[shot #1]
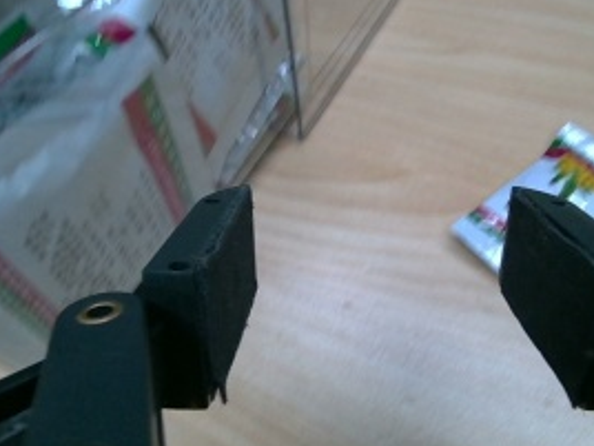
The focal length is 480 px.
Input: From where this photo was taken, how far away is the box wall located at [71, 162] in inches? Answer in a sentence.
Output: The box wall located at [71, 162] has a depth from the camera of 4.8 in.
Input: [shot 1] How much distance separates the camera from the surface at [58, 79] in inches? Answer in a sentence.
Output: The surface at [58, 79] has a depth from the camera of 4.6 in.
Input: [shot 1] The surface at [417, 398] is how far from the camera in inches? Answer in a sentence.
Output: From where the picture was taken, the surface at [417, 398] is about 5.8 in away.
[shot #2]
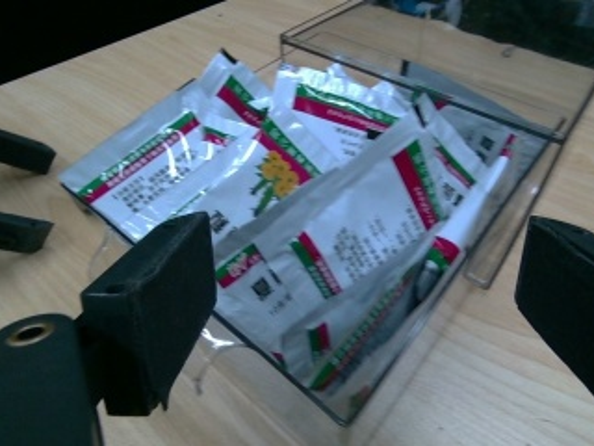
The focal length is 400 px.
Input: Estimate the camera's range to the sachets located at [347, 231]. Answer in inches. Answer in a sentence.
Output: From where the picture was taken, the sachets located at [347, 231] are about 5.7 in away.
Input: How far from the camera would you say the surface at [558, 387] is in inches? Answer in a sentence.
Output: The estimated depth of the surface at [558, 387] from the camera is 7.6 in.
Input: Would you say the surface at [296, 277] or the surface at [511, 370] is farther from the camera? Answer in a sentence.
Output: Looking at the surface at [296, 277] and the surface at [511, 370], the one further back is the surface at [511, 370].
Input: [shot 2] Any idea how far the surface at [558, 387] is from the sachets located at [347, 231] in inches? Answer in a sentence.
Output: The surface at [558, 387] and the sachets located at [347, 231] sit about 5.8 in from each other.
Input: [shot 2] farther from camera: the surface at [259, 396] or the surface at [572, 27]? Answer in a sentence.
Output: When the surface at [259, 396] and the surface at [572, 27] are compared by camera distance, the farther is the surface at [572, 27].
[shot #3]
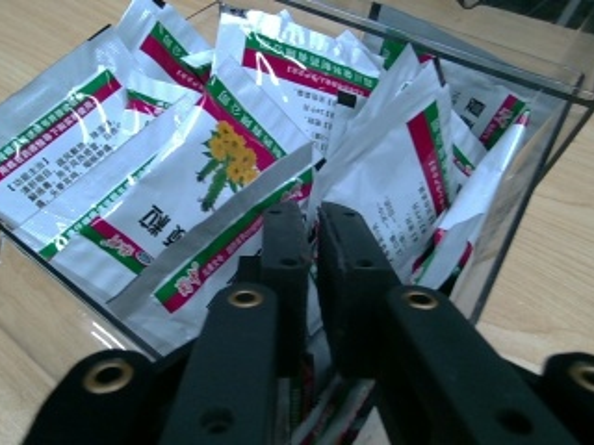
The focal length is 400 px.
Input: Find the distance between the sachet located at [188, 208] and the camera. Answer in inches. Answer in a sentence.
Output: The sachet located at [188, 208] is at a depth of 4.5 in.
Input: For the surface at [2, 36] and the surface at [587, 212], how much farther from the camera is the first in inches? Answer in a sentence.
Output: The surface at [2, 36] is farther from the camera than the surface at [587, 212] by 2.8 in.
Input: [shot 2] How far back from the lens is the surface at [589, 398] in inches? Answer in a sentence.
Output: The estimated depth of the surface at [589, 398] from the camera is 7.4 in.
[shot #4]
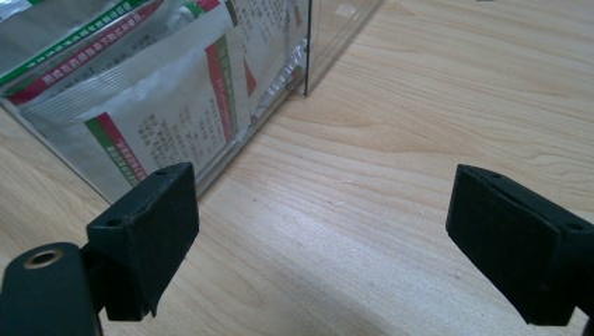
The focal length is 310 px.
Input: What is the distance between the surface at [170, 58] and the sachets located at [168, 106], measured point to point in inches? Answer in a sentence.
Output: The actual distance between the surface at [170, 58] and the sachets located at [168, 106] is close to 0.7 in.
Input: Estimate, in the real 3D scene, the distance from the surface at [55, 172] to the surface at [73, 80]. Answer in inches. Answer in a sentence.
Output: The direct distance between the surface at [55, 172] and the surface at [73, 80] works out to 4.4 in.
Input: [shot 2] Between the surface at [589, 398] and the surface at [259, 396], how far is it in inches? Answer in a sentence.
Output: Taking depth into account, the surface at [259, 396] and the surface at [589, 398] are 6.5 in apart.
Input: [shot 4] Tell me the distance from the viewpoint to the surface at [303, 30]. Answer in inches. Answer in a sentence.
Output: The estimated depth of the surface at [303, 30] from the camera is 6.9 in.
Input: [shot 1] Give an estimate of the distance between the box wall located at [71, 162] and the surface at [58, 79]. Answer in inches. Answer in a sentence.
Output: The surface at [58, 79] lies at a distance from the box wall located at [71, 162] of about 0.8 in.
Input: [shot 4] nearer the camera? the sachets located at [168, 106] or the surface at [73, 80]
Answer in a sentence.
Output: Between the sachets located at [168, 106] and the surface at [73, 80], the one closer to the camera is the surface at [73, 80].
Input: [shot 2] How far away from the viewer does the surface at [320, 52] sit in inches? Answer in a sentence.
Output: Relative to the camera, the surface at [320, 52] sits at a depth of 8.2 in.
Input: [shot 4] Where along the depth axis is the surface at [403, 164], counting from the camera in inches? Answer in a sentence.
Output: The range from the camera to the surface at [403, 164] is 7.1 in.
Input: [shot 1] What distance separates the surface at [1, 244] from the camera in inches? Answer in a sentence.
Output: Relative to the camera, the surface at [1, 244] sits at a depth of 4.5 in.
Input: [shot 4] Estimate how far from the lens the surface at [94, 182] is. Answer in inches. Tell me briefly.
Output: The surface at [94, 182] sits 4.2 in from the camera.
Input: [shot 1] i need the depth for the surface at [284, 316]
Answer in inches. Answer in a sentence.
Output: The surface at [284, 316] lies at roughly 6.6 in from the camera.
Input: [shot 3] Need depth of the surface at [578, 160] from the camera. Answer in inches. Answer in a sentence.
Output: Measured from the camera, the surface at [578, 160] is 11.2 in away.
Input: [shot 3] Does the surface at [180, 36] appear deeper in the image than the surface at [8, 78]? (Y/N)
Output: N
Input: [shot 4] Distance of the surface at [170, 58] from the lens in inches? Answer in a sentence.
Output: By my estimate, the surface at [170, 58] is 4.3 in from the camera.
